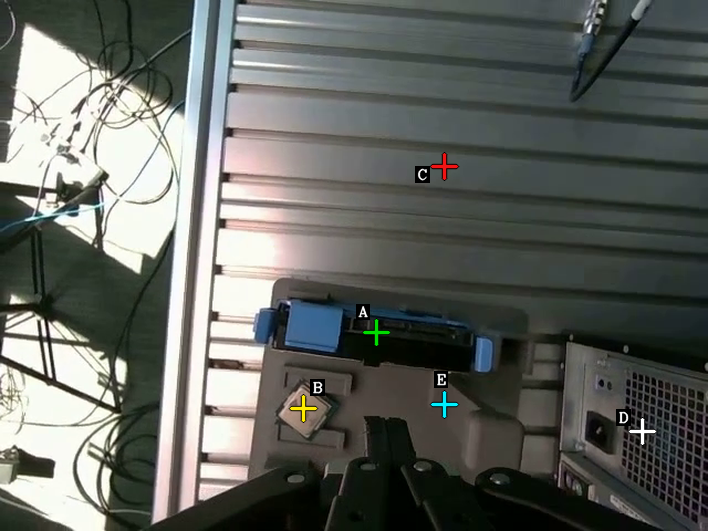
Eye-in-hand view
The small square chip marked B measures 4 centimetres across.
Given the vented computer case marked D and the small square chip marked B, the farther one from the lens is the small square chip.
